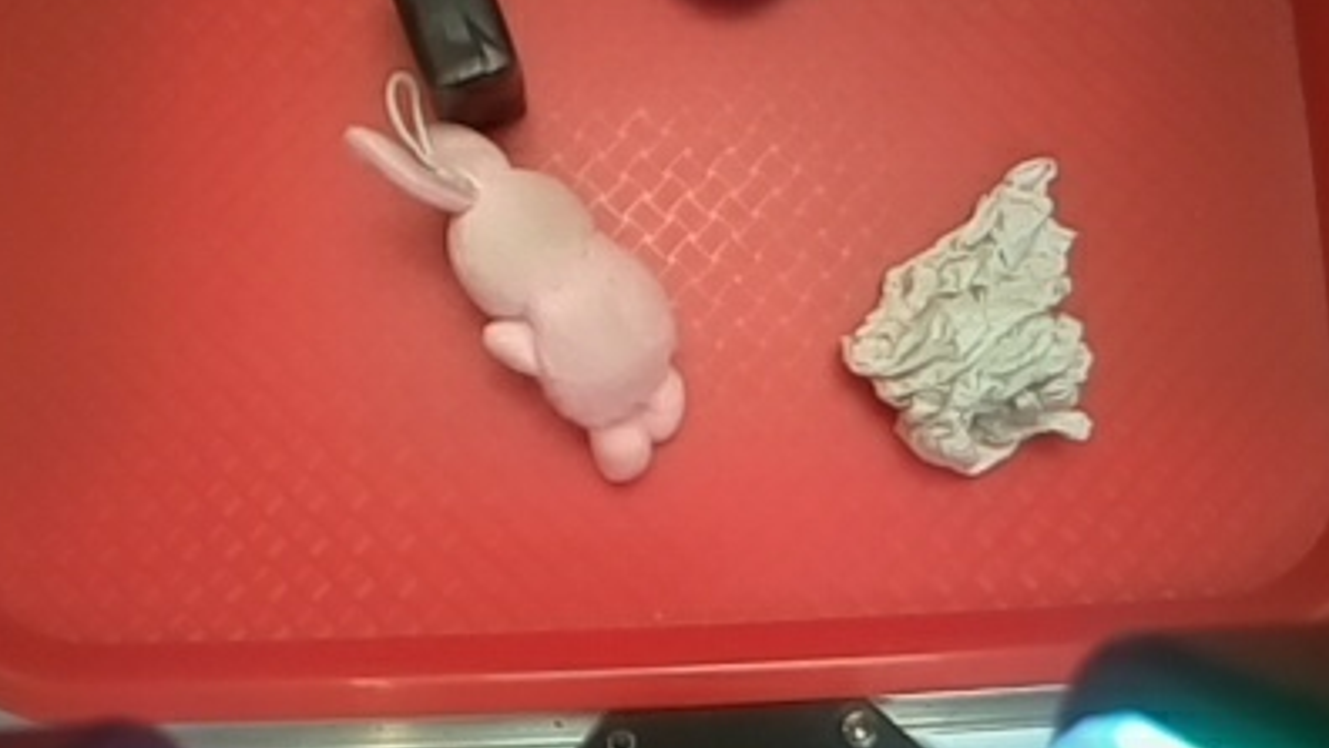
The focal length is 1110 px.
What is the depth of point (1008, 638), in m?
0.279
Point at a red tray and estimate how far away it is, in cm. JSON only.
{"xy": [41, 558], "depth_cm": 28.8}
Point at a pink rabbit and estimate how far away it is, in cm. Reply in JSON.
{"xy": [548, 283], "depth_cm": 25.7}
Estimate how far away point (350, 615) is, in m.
0.288
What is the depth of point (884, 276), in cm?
29.3
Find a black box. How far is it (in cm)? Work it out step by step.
Position in the image: (451, 15)
Edge pixels: (404, 36), (499, 3)
Apparent span = sqrt((499 - 404)^2 + (36 - 3)^2) = 101 px
Real span ≈ 2.4 cm
Depth = focal length * real span / apparent span = 1110 * 2.4 / 101 = 26.4 cm
